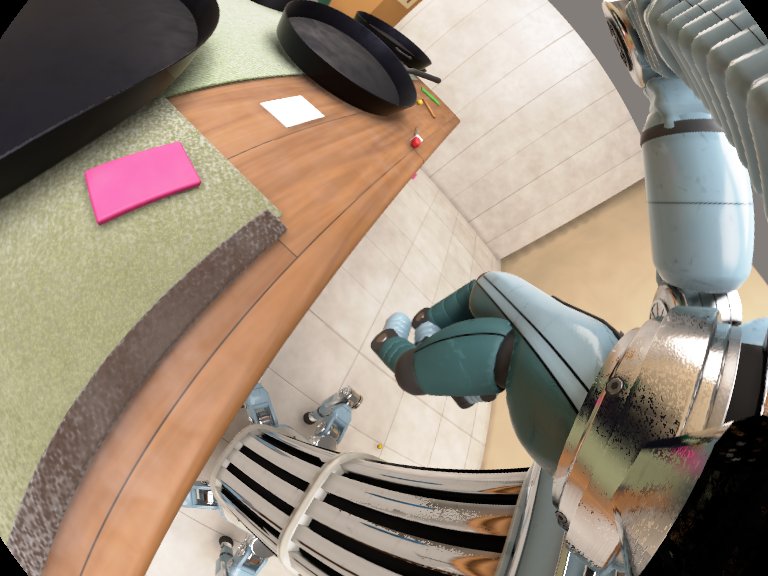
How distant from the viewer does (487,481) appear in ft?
0.68

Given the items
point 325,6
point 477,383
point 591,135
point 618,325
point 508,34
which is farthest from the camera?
point 591,135

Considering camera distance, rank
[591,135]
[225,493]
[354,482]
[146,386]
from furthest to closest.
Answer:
[591,135] → [225,493] → [354,482] → [146,386]

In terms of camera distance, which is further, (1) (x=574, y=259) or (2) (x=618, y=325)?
(1) (x=574, y=259)

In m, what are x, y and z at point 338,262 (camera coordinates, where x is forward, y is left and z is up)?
(0.281, 0.047, 0.026)

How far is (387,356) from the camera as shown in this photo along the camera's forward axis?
11.3cm

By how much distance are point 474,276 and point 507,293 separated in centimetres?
226.1

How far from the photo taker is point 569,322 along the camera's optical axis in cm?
6.0

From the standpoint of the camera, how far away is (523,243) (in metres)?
2.57

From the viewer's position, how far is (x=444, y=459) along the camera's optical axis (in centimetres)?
120.5

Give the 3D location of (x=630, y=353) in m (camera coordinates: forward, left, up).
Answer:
(0.037, -0.047, -0.013)

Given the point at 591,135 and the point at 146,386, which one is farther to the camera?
the point at 591,135

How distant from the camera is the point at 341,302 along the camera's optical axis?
3.975 feet

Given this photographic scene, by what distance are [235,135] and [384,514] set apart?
18.04 inches

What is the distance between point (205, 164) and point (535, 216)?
9.034 ft

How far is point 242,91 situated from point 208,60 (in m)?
0.09

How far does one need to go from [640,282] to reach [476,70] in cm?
203.3

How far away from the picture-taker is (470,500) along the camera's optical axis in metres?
0.21

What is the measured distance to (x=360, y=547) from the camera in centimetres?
21.4

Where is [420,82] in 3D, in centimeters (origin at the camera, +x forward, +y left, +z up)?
(110.8, -18.3, 102.9)

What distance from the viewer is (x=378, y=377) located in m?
1.17

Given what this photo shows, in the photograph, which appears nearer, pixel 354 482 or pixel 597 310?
pixel 354 482

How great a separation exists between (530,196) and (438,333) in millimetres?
2686
